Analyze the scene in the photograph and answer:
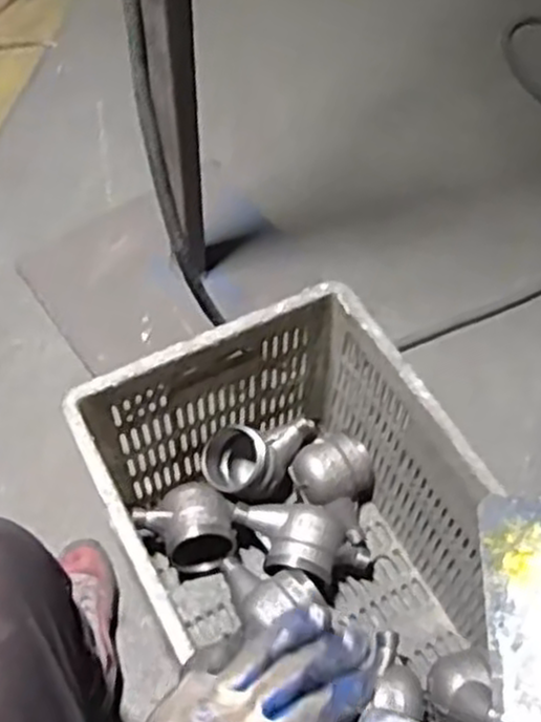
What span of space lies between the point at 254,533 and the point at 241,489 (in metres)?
0.053

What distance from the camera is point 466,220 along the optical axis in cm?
129.4

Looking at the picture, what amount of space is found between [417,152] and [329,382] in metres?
0.571

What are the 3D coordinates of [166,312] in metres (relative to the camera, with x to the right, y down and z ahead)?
(-0.147, -0.067, 1.161)

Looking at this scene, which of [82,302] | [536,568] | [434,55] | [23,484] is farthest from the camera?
[434,55]

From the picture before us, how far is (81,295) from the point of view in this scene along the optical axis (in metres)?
1.172

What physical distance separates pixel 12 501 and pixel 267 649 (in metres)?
0.654

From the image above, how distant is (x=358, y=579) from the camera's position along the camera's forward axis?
96.4cm

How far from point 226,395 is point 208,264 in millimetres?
331

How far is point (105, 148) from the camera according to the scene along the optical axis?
4.415 ft

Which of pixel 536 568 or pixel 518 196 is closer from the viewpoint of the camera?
pixel 536 568

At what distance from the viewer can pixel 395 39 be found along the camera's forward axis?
151.4 cm

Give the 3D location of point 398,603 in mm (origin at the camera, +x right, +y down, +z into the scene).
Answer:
(152, 288, 946)

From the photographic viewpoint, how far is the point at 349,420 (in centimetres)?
98.0

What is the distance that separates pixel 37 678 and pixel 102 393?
343 mm

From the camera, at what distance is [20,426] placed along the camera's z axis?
1.059 meters

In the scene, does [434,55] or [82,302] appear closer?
[82,302]

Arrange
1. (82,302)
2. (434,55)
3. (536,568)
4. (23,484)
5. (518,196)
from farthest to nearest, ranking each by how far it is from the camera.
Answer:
(434,55)
(518,196)
(82,302)
(23,484)
(536,568)

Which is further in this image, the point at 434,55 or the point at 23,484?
the point at 434,55

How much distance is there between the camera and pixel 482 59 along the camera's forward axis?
1497mm

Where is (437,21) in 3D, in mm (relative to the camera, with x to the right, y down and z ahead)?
(309, -620, 1538)

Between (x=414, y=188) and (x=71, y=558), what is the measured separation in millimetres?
793

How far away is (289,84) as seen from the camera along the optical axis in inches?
56.97
